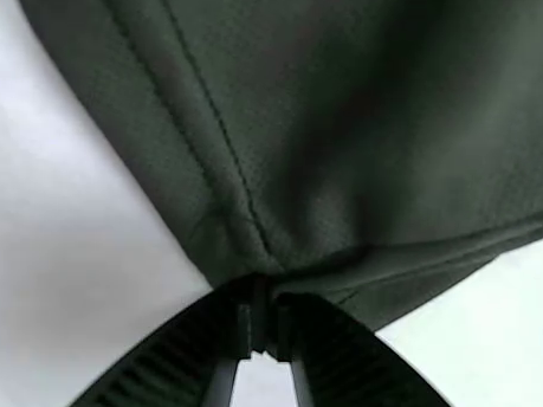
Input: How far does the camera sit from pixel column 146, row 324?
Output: It's 12.3 centimetres away.
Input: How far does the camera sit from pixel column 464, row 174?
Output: It's 9.9 centimetres away.
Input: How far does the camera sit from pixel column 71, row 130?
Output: It's 10.3 centimetres away.
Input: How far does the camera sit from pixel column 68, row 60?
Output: It's 9.5 centimetres away.
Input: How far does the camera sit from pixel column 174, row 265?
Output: It's 11.6 centimetres away.
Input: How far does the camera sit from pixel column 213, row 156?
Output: It's 10.4 centimetres away.
